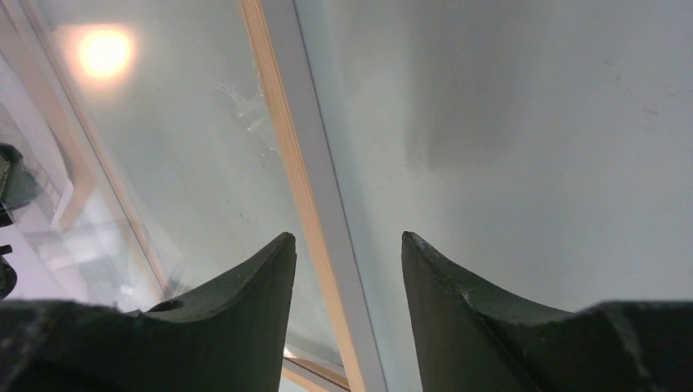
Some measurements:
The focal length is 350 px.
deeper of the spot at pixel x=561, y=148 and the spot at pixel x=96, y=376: spot at pixel x=561, y=148
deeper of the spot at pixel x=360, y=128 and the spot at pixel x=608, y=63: spot at pixel x=360, y=128
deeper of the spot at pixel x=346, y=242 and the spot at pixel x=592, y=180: spot at pixel x=346, y=242
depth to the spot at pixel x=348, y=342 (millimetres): 226
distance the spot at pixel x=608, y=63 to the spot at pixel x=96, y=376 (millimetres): 141
